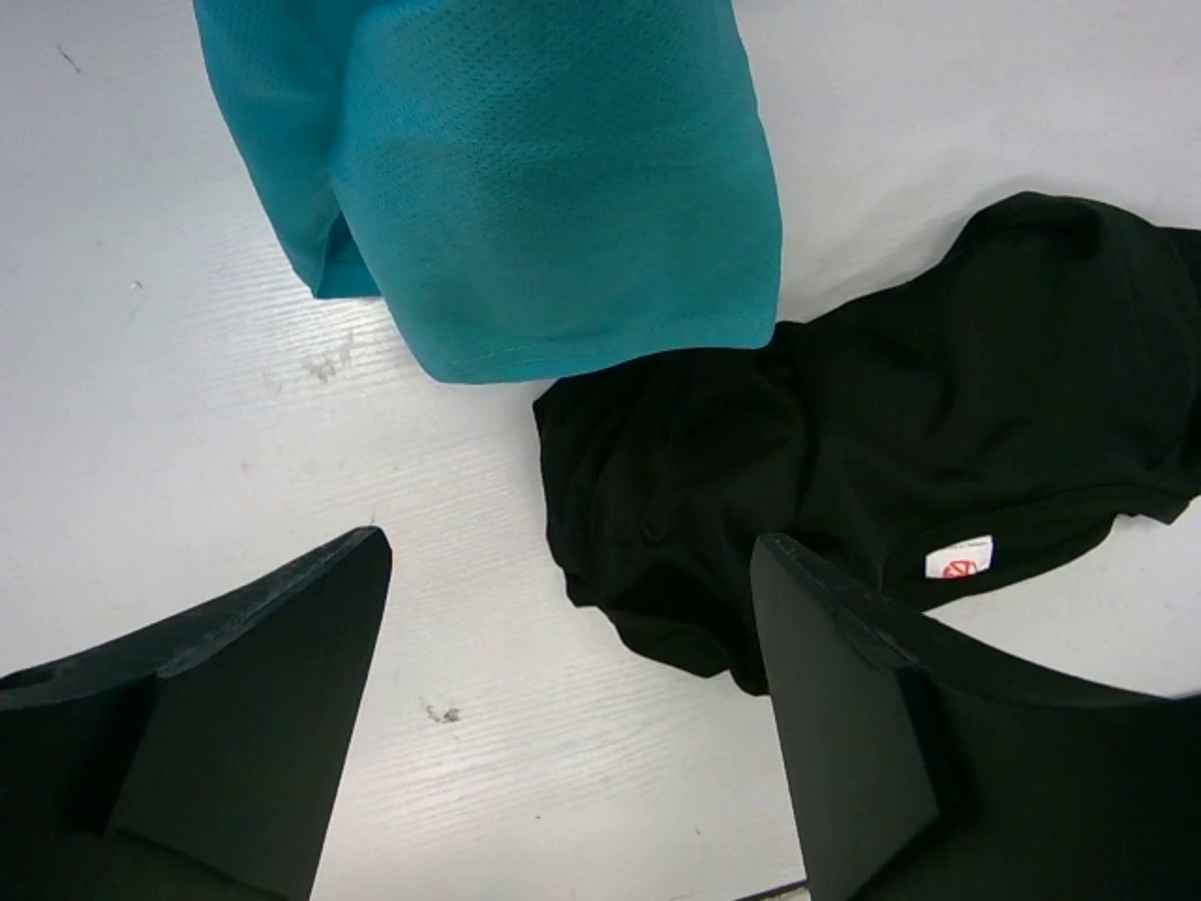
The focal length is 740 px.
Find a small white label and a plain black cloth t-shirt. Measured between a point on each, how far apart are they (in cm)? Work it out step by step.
Small white label: at (965, 558), depth ≈ 34.4 cm
Plain black cloth t-shirt: at (999, 404), depth ≈ 32.8 cm
Difference across the image ≈ 7.2 cm
Depth difference = 34.4 − 32.8 = 1.6 cm
Distance = √(difference across the image² + depth difference²) = √(7.2² + 1.6²) = 7.4 cm
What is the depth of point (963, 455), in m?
0.33
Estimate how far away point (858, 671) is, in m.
0.09
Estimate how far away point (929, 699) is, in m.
0.07
